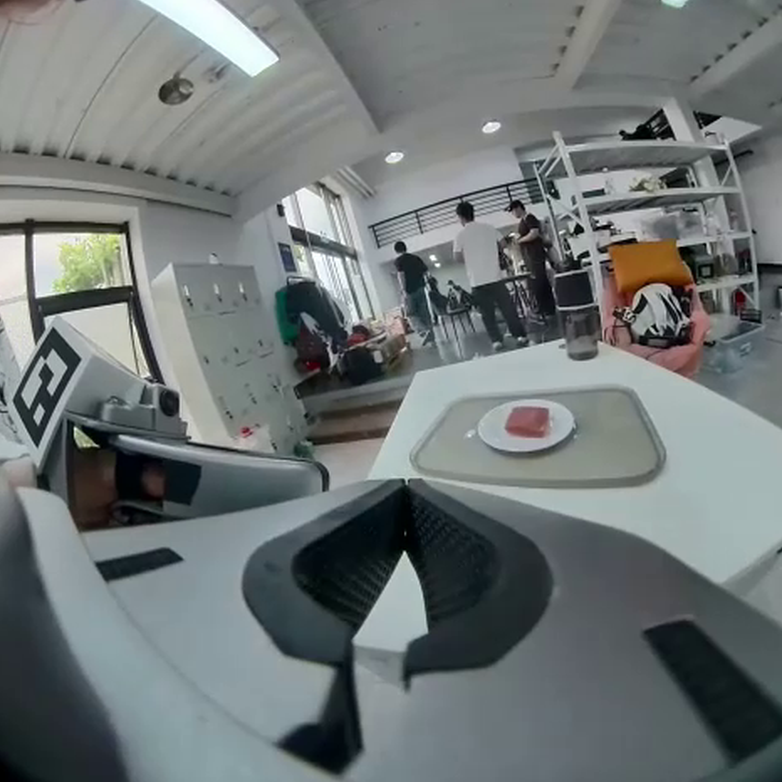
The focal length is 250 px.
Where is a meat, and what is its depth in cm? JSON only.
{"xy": [524, 420], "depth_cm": 36.7}
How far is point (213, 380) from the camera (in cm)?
162.9
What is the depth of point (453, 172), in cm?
509.3
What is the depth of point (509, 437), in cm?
37.3
